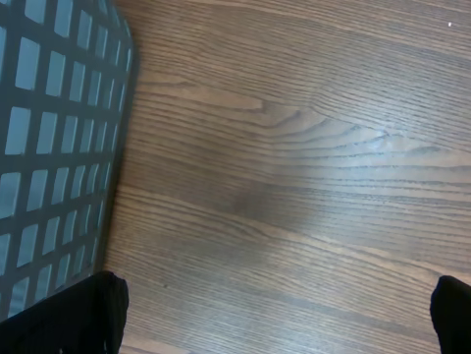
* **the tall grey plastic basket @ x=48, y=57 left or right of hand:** Left
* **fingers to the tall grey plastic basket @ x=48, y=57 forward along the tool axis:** 13.1 centimeters
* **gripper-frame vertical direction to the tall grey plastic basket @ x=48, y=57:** Up
